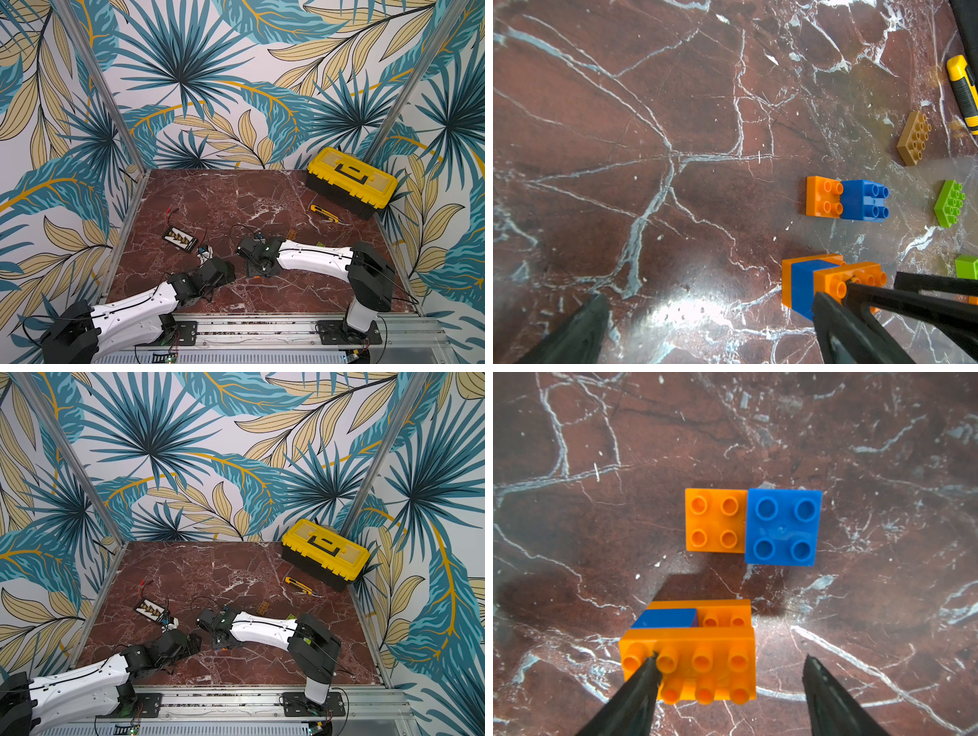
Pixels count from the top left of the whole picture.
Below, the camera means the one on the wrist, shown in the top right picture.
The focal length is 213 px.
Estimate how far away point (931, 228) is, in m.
0.289
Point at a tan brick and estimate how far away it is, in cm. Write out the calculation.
Pixel: (914, 138)
Edge pixels: (905, 164), (921, 112)
Size in the image = √((921 - 905)² + (164 - 112)²) = 54 px
Physical size ≈ 6.8 cm
Depth = focal length · physical size / size in the image = 213 · 6.8 / 54 = 26.8 cm
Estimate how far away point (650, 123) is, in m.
0.129
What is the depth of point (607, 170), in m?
0.117
